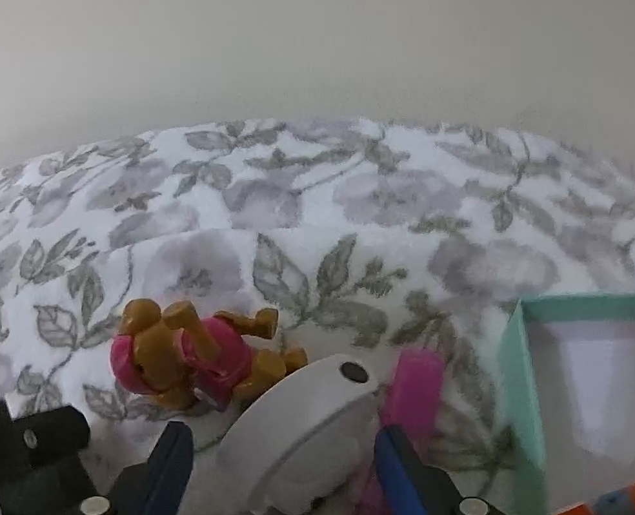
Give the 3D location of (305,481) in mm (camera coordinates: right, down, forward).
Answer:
(-3, 71, 112)

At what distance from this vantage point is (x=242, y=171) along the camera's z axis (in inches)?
11.04

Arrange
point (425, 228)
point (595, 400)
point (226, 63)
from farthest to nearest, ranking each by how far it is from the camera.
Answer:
point (226, 63) → point (425, 228) → point (595, 400)

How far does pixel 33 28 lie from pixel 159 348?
0.42 metres

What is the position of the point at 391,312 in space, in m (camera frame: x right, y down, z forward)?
(0.034, 0.025, 0.181)

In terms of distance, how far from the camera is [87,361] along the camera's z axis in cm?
18.1

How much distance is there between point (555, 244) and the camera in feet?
0.66

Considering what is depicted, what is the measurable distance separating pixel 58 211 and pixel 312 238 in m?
0.24

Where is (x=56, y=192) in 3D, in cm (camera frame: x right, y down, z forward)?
(-24.6, -7.3, 32.0)

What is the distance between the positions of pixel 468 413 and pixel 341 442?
2.34 inches

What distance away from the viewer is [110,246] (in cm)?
24.6

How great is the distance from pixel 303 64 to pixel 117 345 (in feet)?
0.89

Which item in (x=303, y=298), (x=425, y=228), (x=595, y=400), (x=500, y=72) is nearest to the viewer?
(x=595, y=400)

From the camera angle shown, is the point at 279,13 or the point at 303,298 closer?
the point at 303,298

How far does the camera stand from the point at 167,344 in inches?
5.68

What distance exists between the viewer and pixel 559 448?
4.85 inches

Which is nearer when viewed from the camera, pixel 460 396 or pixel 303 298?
pixel 460 396

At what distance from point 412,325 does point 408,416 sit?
0.155ft

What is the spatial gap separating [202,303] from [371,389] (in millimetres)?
111

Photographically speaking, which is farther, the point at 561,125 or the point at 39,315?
the point at 561,125

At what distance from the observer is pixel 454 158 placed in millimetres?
264

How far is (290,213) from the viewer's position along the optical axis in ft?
0.78

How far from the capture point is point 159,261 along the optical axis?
0.22m
